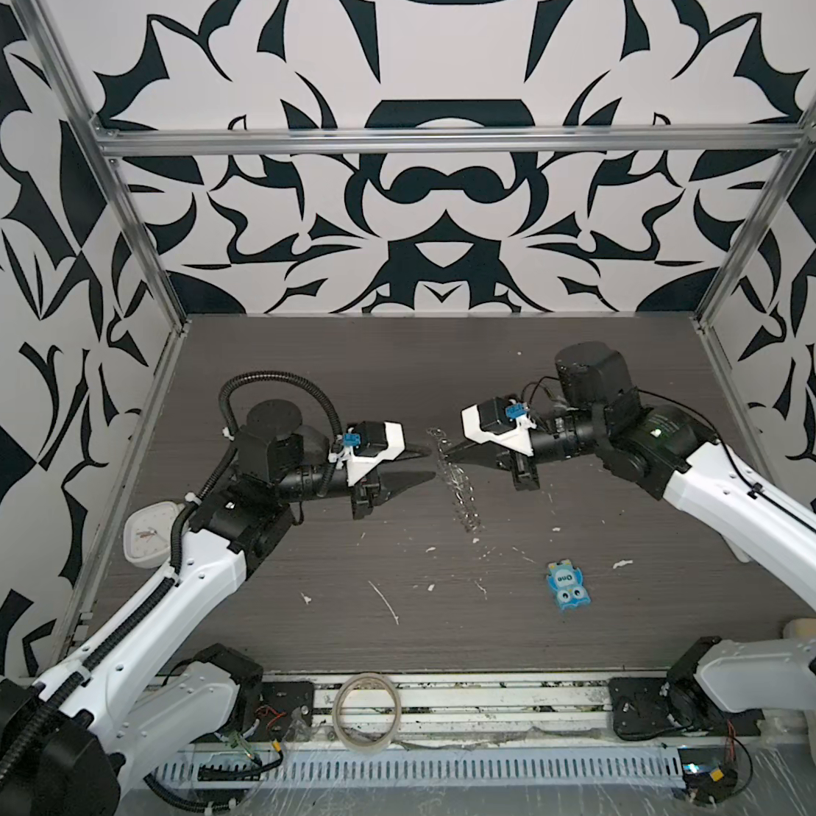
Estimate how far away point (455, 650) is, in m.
0.81
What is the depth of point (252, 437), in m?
0.56
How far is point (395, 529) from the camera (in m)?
0.92
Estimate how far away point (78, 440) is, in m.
0.93
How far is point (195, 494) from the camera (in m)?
0.59
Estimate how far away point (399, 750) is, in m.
0.73
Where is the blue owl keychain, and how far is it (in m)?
(566, 582), 0.850 m
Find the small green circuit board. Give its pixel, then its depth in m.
(712, 770), 0.719 m
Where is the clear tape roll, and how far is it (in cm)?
(361, 747), 71.4 cm
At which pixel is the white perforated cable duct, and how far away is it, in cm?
(299, 767), 71.7 cm
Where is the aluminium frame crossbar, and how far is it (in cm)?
(105, 140), 92.8 cm
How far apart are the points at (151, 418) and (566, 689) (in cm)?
87.6
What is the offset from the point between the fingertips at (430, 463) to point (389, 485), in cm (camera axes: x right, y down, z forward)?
-4.7, 1.7, -5.4
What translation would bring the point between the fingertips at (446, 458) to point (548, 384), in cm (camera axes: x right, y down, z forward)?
11.0, -8.9, -5.2
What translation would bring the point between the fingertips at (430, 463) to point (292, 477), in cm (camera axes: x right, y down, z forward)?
-15.4, 0.5, -6.4
